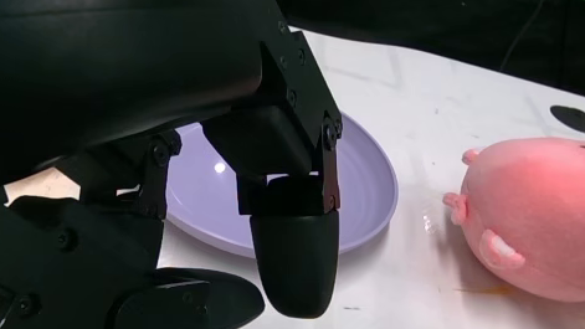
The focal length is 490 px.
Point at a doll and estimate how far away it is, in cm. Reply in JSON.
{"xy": [560, 221], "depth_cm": 28.7}
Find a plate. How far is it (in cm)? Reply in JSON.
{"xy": [362, 183], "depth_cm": 37.3}
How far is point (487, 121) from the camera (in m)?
0.533
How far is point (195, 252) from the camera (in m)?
0.302
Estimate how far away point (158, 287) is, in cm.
11.1
